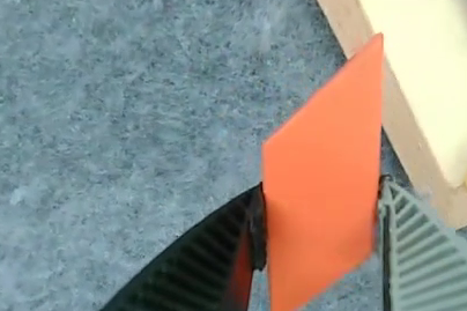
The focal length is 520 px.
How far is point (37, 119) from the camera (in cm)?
16.3
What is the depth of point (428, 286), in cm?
9.1
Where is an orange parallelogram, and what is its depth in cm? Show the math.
Location: (321, 160)
Edges: (263, 176), (378, 180)
Span in pixels = sqrt((378 - 263)^2 + (180 - 176)^2) = 115 px
Actual span ≈ 2.8 cm
Distance = focal length * actual span / span in pixels = 520 * 2.8 / 115 = 12.7 cm
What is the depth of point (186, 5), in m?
0.150
